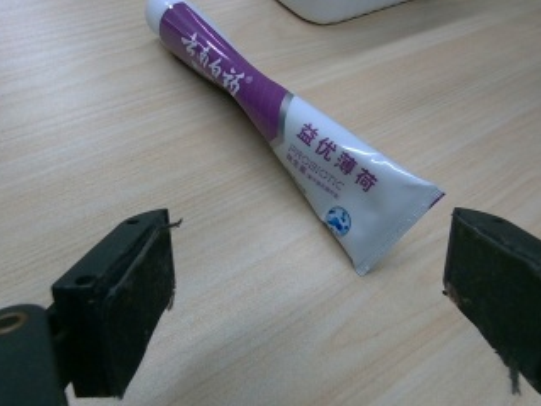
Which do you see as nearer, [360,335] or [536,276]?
[536,276]

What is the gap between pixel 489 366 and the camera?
0.134m

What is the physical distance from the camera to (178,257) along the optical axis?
14.9 centimetres

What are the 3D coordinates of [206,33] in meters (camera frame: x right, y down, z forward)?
(-0.033, -0.088, 0.191)

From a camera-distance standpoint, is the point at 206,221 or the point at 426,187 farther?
the point at 206,221

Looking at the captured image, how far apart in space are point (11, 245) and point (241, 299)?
92 millimetres

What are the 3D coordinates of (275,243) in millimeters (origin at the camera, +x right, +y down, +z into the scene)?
(2, 17, 157)

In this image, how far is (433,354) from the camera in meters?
0.135

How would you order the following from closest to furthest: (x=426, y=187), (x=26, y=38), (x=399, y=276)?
(x=426, y=187) → (x=399, y=276) → (x=26, y=38)

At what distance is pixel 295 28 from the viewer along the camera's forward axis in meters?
0.261

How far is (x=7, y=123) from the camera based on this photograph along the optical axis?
0.182 metres

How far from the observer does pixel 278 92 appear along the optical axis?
0.162m

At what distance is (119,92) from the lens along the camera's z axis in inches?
8.01

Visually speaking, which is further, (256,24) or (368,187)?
(256,24)

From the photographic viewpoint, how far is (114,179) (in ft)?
0.555

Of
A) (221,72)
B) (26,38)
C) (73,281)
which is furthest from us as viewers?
(26,38)

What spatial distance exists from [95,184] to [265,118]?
0.081 metres

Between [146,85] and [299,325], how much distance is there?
0.508 feet

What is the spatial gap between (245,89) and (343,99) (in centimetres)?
7.5

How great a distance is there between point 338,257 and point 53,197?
125mm

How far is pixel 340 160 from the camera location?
0.146 metres

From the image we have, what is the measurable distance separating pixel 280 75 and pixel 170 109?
7.2 centimetres

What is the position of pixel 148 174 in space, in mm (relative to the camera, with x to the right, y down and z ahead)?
(-56, -13, 172)
